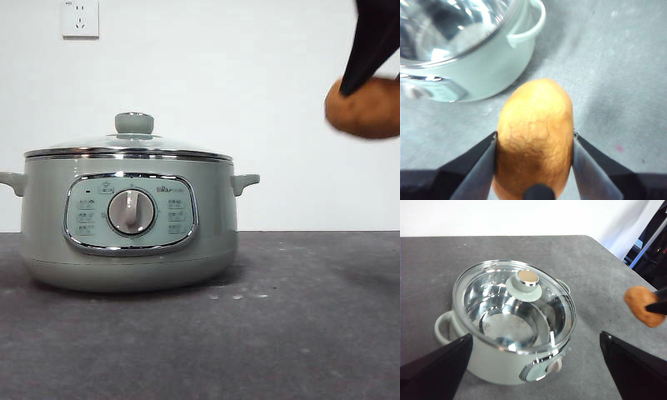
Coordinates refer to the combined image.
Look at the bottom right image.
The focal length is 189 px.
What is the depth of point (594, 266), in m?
0.864
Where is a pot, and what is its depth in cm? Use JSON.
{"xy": [483, 366], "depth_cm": 32.6}
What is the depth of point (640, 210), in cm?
125.0
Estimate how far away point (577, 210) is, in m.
0.949
